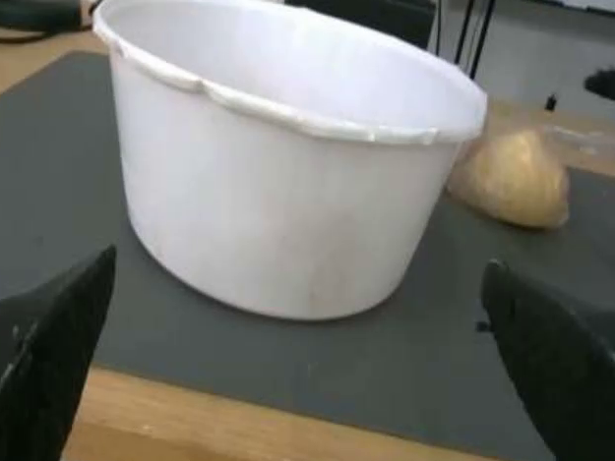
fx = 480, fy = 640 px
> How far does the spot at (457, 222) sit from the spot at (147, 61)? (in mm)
It comes to 282 mm.
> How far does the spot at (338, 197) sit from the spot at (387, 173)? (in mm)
It comes to 24 mm.
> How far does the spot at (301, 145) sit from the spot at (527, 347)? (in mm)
It comes to 118 mm.
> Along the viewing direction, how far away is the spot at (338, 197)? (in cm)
Roughly 22.1 cm from the viewpoint.
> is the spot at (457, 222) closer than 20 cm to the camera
No
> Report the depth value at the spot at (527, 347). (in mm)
That's 111 mm.
